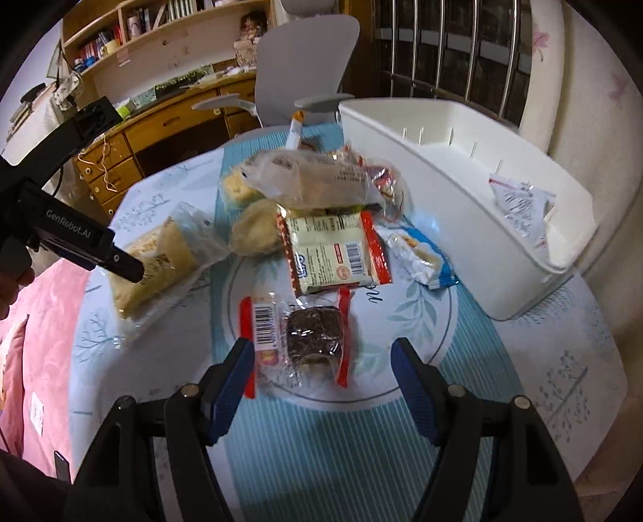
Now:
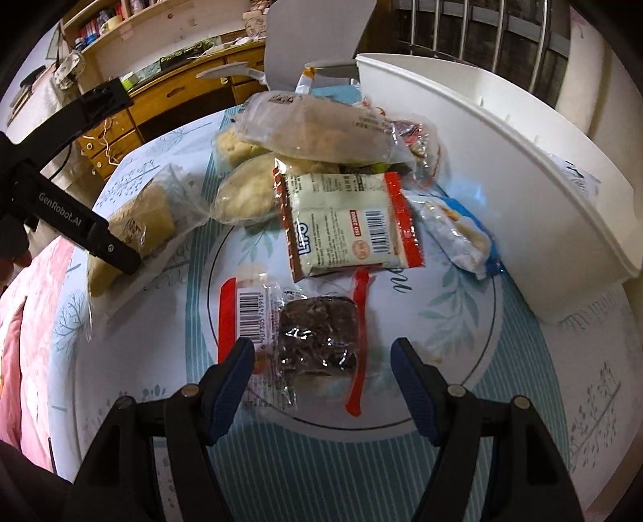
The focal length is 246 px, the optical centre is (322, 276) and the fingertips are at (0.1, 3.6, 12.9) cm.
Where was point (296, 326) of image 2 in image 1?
[298, 327]
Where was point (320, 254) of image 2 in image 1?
[313, 277]
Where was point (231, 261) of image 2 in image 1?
[245, 284]
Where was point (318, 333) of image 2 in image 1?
[314, 331]
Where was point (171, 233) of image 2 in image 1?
[193, 262]
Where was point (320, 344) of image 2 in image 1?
[316, 338]
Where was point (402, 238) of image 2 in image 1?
[374, 263]
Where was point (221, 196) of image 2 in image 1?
[236, 235]
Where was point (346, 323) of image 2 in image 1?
[333, 323]
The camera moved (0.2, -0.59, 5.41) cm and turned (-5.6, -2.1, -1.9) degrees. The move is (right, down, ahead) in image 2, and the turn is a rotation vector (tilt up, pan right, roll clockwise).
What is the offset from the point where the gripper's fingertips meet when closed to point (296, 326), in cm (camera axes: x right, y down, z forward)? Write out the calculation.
Same point in image 1: (298, 327)
Lens distortion: small
Without the rotation = (298, 327) rotated by (5.6, 2.1, 1.9) degrees = (306, 302)
Parallax in y = 302 - 326 = -24 px
Pixels from centre = 302 - 276 = 26 px
Depth = (focal length * move down - pixels from centre * move ahead) / parallax = (246 * (-0.59) - 26 * 5.41) / (-24) = (-145.14 - 140.66) / (-24) = -285.8 / (-24) = 11.9 cm
Right of the camera = (x - centre x) * depth / focal length = (296 - 322) * 11.9 / 246 = -1.3 cm
Down from the camera = (y - centre y) * depth / focal length = (326 - 276) * 11.9 / 246 = 2.4 cm
Offset = (right, down, depth) - fingertips = (-1.3, 2.4, 11.9) - (0.1, 3.6, 12.9) = (-1.4, -1.2, -1.0) cm
Is that point where the fingertips would close? maybe
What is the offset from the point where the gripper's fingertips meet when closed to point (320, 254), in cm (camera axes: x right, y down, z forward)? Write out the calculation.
Same point in image 1: (313, 277)
Lens distortion: small
Without the rotation = (313, 277) rotated by (5.6, 2.1, 1.9) degrees = (322, 253)
Parallax in x = 322 - 320 = 2 px, too small to triangulate
Depth by eye ~ 13.4 cm
Right of the camera = (x - centre x) * depth / focal length = (320 - 322) * 13.4 / 246 = -0.1 cm
Down from the camera = (y - centre y) * depth / focal length = (254 - 276) * 13.4 / 246 = -1.2 cm
Offset = (right, down, depth) - fingertips = (-0.1, -1.2, 13.4) - (0.1, 3.6, 12.9) = (-0.2, -4.8, 0.5) cm
Is that point where the fingertips would close? no
